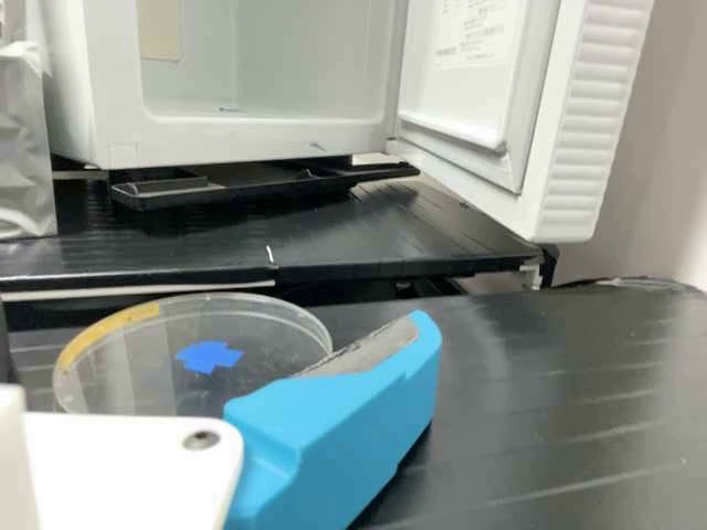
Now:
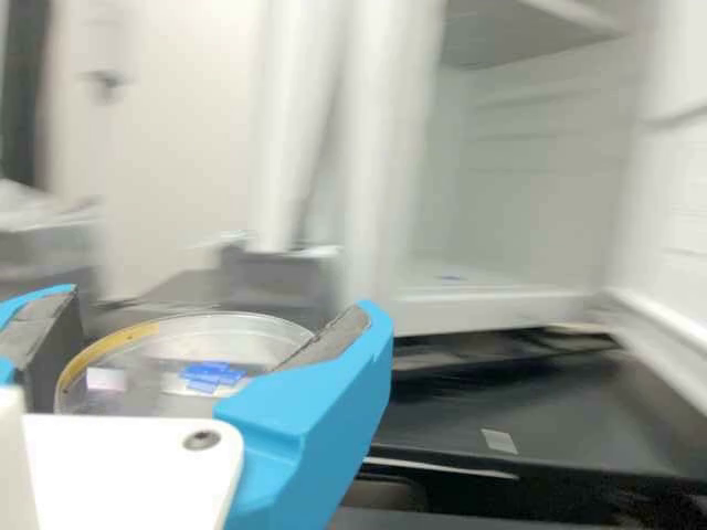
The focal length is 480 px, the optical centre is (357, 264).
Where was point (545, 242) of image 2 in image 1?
[338, 72]
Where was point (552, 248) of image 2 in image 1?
[345, 78]
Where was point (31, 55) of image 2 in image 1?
out of view
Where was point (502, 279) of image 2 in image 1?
[294, 113]
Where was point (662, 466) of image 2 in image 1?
[421, 254]
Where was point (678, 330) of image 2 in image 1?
[442, 128]
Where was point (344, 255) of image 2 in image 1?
[63, 64]
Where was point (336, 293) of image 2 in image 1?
[64, 117]
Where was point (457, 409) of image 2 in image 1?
[230, 235]
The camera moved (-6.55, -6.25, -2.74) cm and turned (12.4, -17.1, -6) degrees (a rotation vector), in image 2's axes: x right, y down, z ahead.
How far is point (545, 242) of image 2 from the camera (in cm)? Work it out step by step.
Same point in image 1: (338, 72)
Lens distortion: small
Corrected for the turn = (338, 72) rotated by (-12.4, 17.1, 6) degrees = (496, 187)
Shift in y = 187 - 242 = -55 px
Pixels from centre = 187 - 264 = -77 px
Depth = (focal length × move down - pixels from centre × move ahead) / shift = (480 × (-6.25) - (-77) × (-2.74)) / (-55) = (-3000 - 210.98) / (-55) = -3210.98 / (-55) = 58.4 cm
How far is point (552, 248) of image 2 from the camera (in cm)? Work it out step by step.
Same point in image 1: (345, 78)
Lens distortion: small
Corrected for the turn = (345, 78) rotated by (-12.4, 17.1, 6) degrees = (503, 192)
Shift in y = 192 - 248 = -56 px
Pixels from centre = 192 - 264 = -72 px
Depth = (focal length × move down - pixels from centre × move ahead) / shift = (480 × (-6.25) - (-72) × (-2.74)) / (-56) = (-3000 - 197.28) / (-56) = -3197.28 / (-56) = 57.1 cm
